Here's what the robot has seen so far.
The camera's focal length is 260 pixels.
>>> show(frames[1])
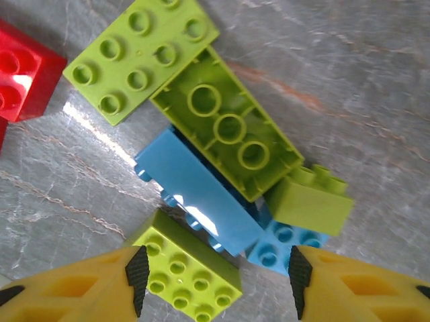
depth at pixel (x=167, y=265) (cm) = 13.5
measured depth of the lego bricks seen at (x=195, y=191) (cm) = 11.0
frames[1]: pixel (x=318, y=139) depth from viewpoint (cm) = 13.7
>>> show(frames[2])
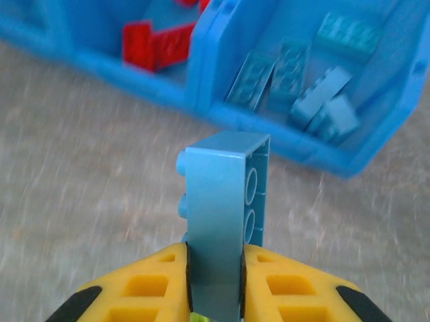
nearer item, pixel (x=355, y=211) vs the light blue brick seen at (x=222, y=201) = light blue brick seen at (x=222, y=201)
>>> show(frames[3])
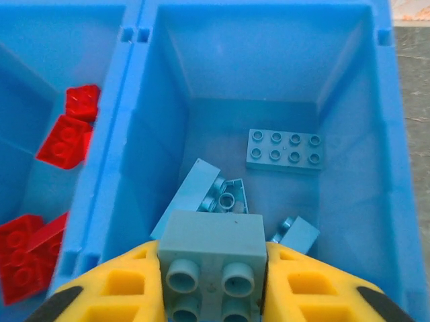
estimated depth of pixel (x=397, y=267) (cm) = 11.1
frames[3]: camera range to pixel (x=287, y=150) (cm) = 22.5
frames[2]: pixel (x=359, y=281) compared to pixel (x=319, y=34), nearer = pixel (x=359, y=281)
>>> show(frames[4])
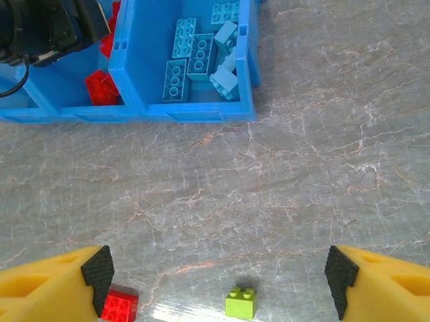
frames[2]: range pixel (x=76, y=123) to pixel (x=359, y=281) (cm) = 34.5
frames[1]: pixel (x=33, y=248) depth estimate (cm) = 15.0
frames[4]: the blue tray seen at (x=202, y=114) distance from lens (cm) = 33.1
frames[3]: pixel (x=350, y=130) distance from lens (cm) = 17.2
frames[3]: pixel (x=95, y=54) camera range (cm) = 22.0
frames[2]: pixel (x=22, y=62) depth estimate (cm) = 33.5
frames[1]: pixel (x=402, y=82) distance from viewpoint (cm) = 13.0
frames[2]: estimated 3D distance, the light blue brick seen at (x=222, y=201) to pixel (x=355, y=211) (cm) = 23.1
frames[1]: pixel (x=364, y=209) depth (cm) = 15.1
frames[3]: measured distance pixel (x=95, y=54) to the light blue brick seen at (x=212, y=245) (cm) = 21.0
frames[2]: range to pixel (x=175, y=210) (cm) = 27.3
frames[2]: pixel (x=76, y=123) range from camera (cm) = 30.7
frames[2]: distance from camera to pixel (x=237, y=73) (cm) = 28.4
